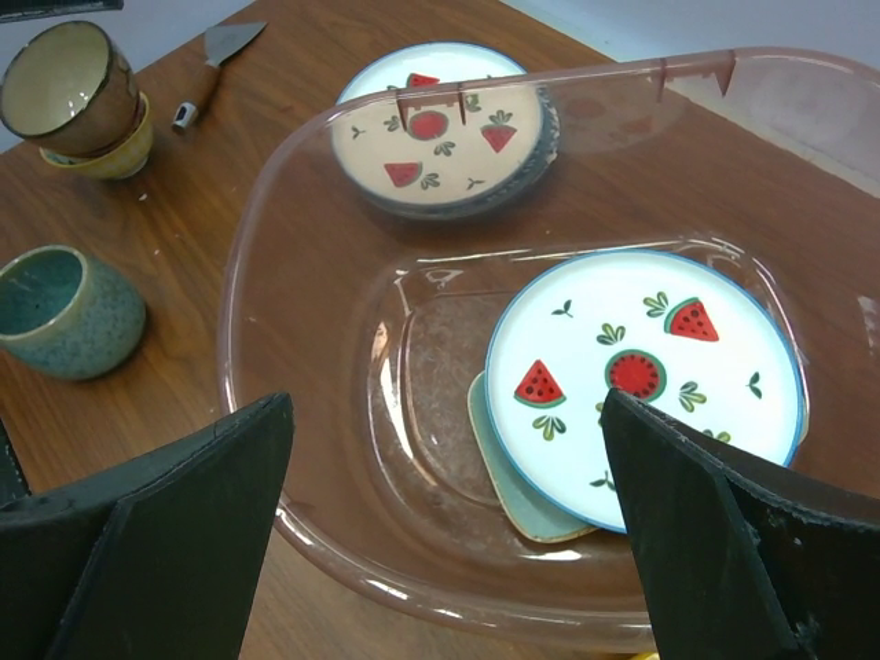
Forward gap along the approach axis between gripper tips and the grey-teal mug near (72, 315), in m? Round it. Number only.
0.20

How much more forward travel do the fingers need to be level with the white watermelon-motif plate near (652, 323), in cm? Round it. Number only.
18

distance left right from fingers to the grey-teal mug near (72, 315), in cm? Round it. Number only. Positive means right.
-30

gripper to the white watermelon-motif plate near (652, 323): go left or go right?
right

